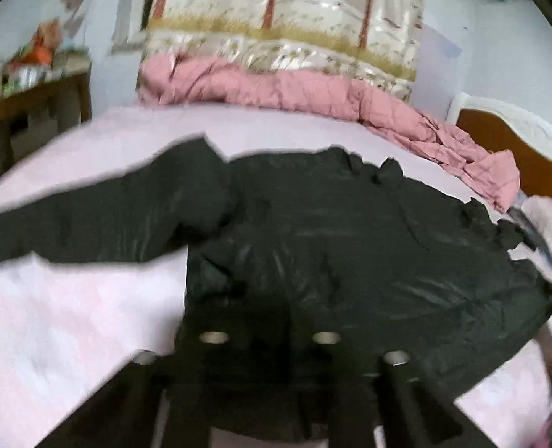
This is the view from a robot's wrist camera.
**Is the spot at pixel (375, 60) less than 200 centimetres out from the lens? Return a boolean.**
True

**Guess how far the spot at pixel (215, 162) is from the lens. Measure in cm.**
26.9 centimetres

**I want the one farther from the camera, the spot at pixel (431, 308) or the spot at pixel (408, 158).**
The spot at pixel (408, 158)

